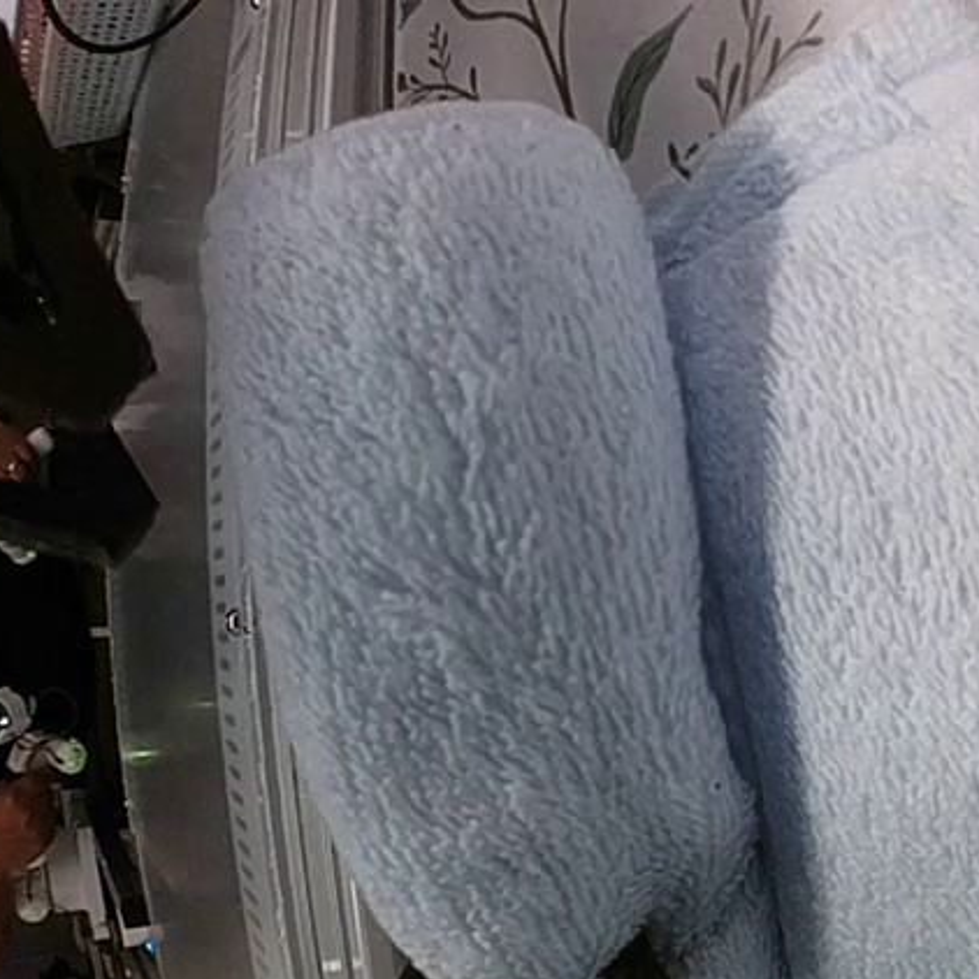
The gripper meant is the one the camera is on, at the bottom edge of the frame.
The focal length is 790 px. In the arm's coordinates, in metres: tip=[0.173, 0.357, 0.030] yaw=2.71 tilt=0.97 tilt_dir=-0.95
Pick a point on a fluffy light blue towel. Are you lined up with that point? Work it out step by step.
Fluffy light blue towel: pixel (956, 314)
Spot straight below the gripper: (637, 912)
Offset right in the image: about 0.044 m
Offset up in the image: about 0.076 m
Image right, in the arm's axes = (cos(yaw), sin(yaw)) = (cos(2.71), sin(2.71)) = (-0.908, 0.418)
Image up, in the arm's axes = (-sin(yaw), cos(yaw)) = (-0.418, -0.908)
Move = offset right * image right + offset up * image up = 0.044 * (-0.908, 0.418) + 0.076 * (-0.418, -0.908) = (-0.072, -0.051) m
New position = tip + move = (0.173, 0.357) + (-0.072, -0.051) = (0.101, 0.306) m
Length of the move = sqrt((-0.072)^2 + (-0.051)^2) = 0.088 m
Lined up (within 0.02 m)? 0.088 >= 0.02, so no
